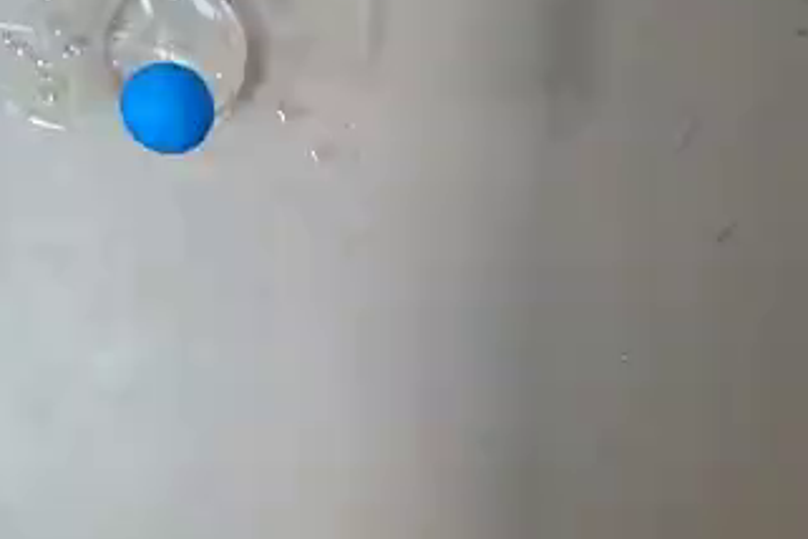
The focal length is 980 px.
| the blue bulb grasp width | 3 centimetres. |
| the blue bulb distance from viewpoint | 36 centimetres. |
